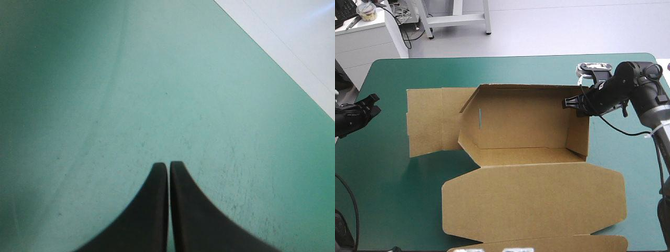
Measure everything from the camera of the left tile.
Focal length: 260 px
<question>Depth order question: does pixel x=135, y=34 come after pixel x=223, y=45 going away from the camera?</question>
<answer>Nope</answer>
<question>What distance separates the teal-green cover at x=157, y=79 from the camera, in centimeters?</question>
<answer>36.6</answer>
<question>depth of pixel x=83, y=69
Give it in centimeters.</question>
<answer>30.2</answer>
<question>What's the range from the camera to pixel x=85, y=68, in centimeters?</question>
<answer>30.4</answer>
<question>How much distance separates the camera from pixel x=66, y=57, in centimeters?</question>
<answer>29.4</answer>
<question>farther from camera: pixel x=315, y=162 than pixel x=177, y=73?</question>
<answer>Yep</answer>
